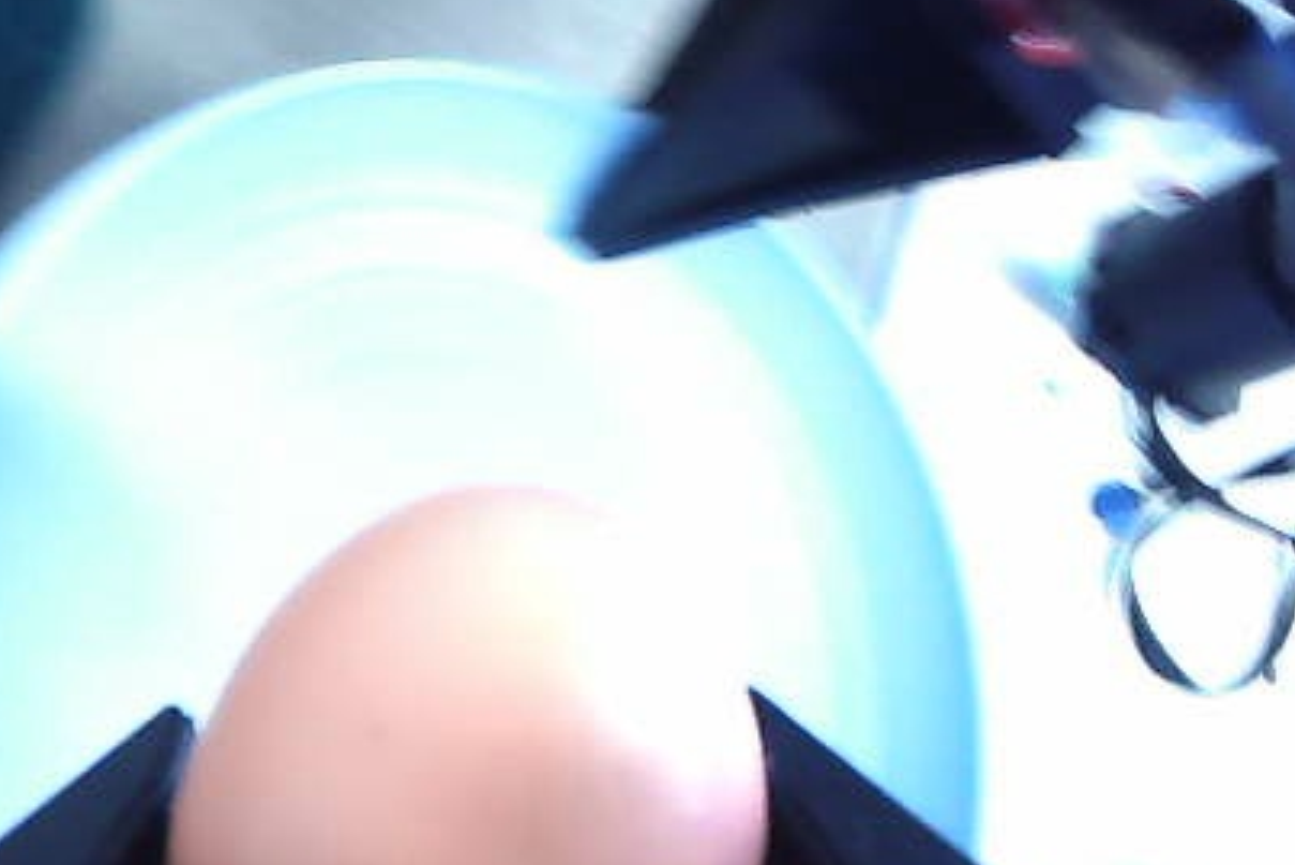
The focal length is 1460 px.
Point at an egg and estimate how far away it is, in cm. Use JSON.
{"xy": [473, 821], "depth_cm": 9.1}
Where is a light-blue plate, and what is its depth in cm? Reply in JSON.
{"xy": [300, 313], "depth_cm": 25.6}
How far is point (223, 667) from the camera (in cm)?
24.7
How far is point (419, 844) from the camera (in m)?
0.091
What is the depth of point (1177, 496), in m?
0.438
